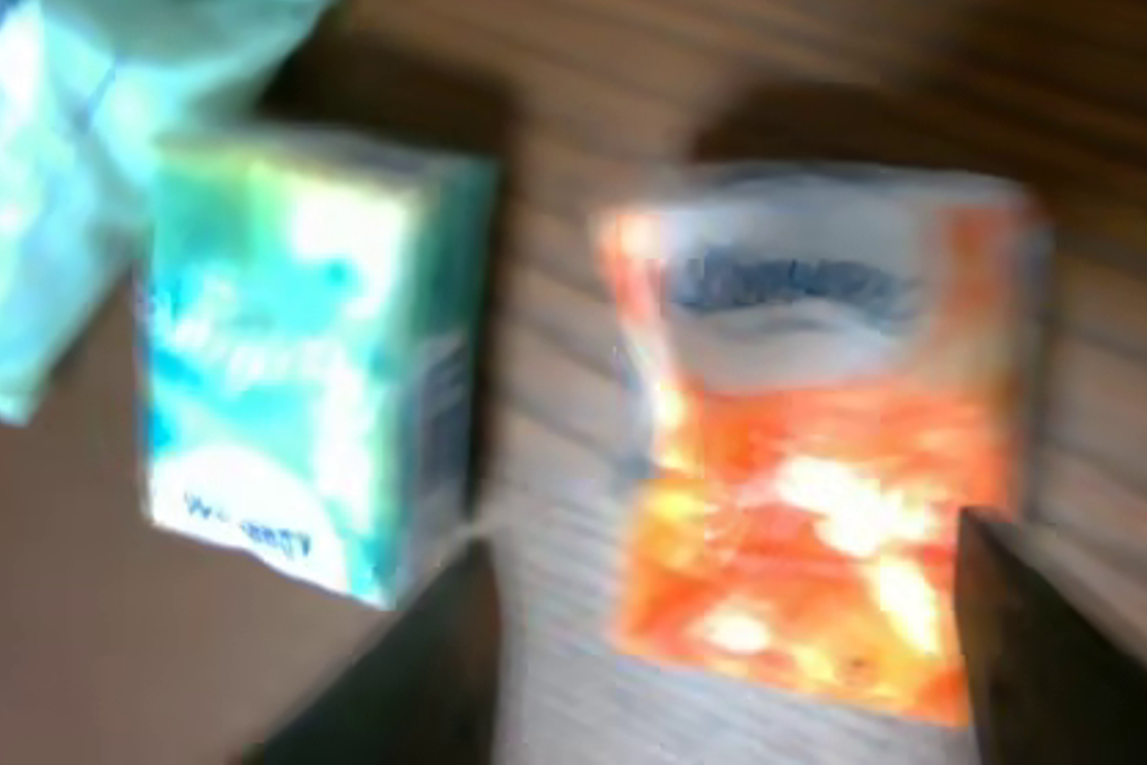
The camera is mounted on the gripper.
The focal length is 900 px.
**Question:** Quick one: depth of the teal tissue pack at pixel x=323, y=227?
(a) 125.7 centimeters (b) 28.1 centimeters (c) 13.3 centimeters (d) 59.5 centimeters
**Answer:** (c)

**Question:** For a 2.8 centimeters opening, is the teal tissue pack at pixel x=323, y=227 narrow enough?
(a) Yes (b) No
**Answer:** (b)

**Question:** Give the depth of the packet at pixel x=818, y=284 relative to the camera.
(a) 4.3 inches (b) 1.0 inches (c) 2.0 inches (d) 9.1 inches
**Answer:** (a)

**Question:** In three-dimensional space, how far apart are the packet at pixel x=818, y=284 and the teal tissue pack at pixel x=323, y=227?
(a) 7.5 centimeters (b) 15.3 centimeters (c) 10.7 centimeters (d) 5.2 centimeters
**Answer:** (a)

